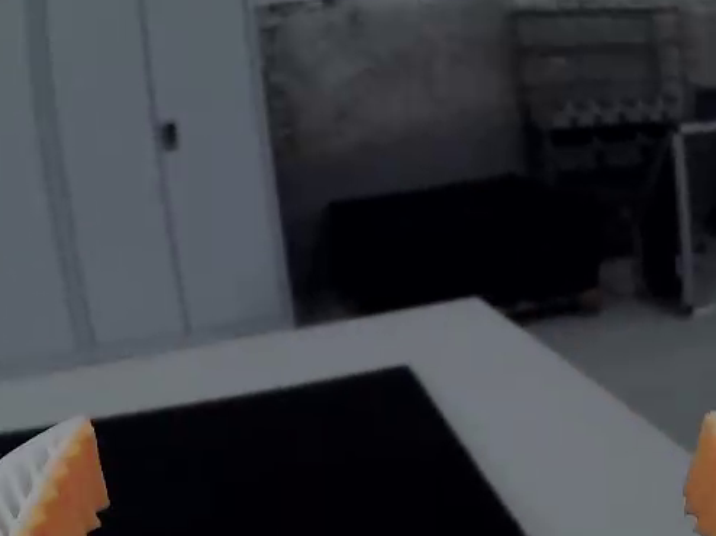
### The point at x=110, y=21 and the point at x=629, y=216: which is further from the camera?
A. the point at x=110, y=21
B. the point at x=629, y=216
B

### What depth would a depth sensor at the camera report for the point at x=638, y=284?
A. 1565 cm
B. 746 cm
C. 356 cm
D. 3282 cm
C

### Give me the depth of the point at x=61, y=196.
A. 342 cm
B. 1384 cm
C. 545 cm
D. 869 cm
A

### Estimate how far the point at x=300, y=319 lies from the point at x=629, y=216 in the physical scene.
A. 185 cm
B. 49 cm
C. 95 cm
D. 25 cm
A

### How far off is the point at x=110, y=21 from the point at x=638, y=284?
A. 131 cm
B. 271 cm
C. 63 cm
B

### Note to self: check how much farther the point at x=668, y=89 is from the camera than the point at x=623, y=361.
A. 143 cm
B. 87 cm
A

